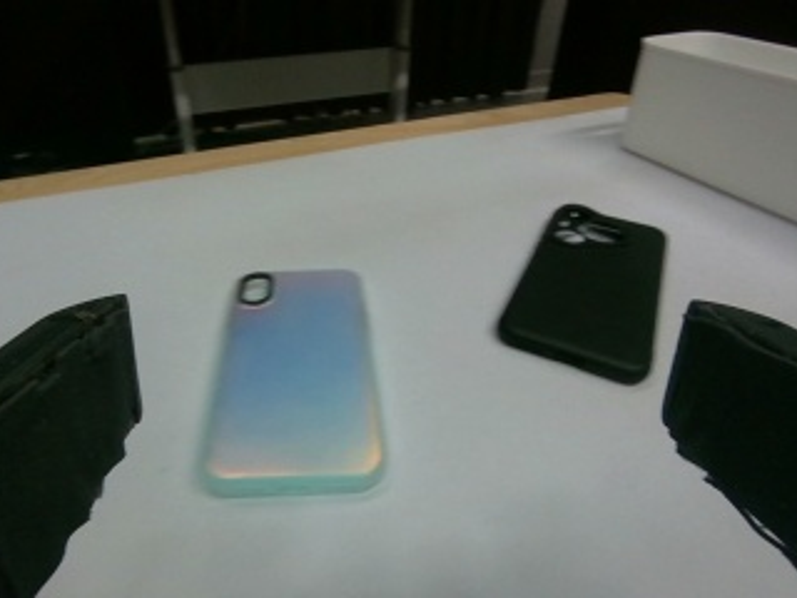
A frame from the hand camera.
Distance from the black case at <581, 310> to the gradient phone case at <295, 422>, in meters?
~0.169 m
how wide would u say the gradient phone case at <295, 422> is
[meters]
~0.073 m
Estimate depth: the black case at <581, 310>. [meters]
~0.295 m
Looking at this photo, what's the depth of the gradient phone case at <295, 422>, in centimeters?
~23.4 cm
